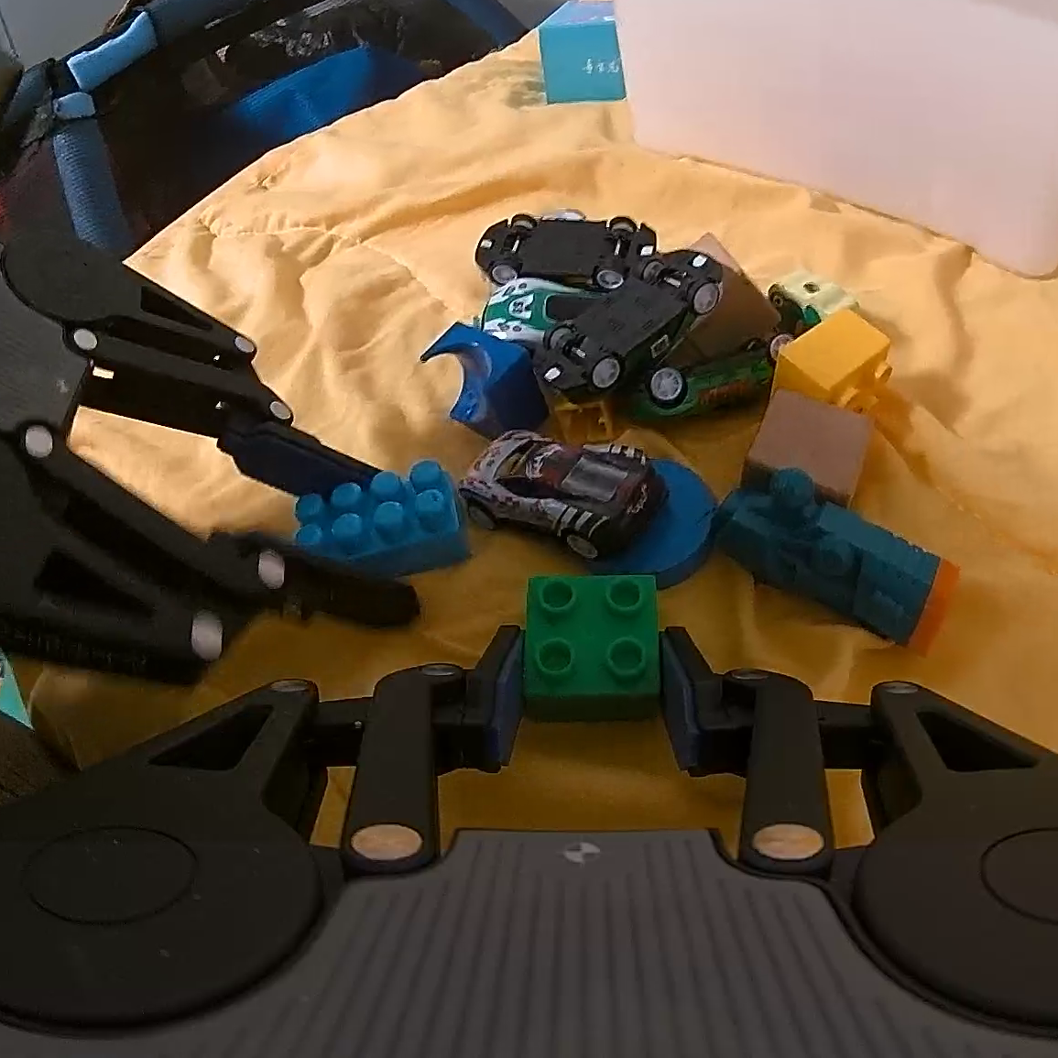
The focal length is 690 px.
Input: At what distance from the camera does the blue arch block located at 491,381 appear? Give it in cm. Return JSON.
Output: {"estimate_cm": 19.7}
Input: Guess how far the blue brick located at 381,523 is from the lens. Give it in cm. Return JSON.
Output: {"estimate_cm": 17.6}
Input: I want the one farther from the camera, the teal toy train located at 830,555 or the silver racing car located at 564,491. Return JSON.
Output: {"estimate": "silver racing car"}
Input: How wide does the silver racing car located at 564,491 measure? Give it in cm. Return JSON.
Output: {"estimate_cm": 2.5}
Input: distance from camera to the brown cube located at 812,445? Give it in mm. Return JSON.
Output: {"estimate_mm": 168}
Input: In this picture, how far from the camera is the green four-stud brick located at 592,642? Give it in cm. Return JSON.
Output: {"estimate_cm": 13.9}
